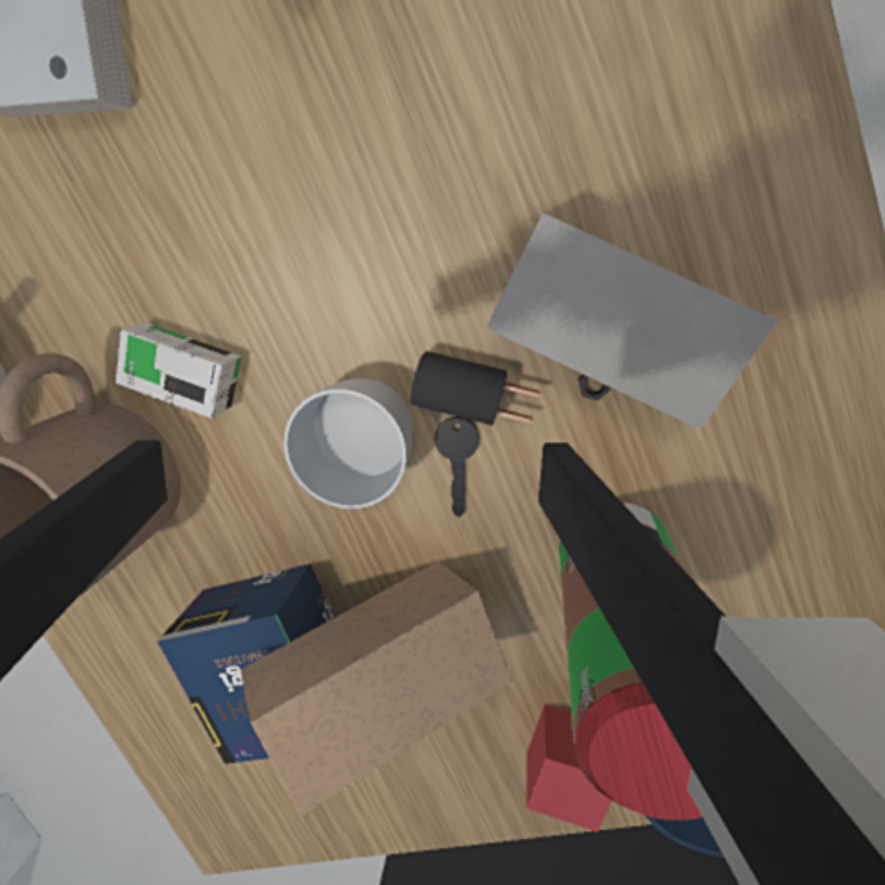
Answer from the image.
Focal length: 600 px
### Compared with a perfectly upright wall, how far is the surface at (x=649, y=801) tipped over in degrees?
90

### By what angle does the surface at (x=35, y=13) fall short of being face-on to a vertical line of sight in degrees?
0

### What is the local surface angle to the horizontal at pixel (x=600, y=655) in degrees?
90

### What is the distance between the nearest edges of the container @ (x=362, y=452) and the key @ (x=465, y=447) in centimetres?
1.1

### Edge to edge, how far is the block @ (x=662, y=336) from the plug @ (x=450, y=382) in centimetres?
2.2

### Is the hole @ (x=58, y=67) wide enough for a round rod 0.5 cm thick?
Yes

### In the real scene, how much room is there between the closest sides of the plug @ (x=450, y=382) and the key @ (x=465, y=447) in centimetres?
0.7

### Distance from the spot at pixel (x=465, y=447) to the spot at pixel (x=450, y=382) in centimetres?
4.6

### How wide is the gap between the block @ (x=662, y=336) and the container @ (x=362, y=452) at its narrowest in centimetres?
5.9

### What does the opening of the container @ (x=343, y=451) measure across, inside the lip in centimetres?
5.5

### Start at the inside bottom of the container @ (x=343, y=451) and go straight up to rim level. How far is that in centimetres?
3.0

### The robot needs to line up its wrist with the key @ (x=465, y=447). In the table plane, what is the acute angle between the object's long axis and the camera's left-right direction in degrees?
79

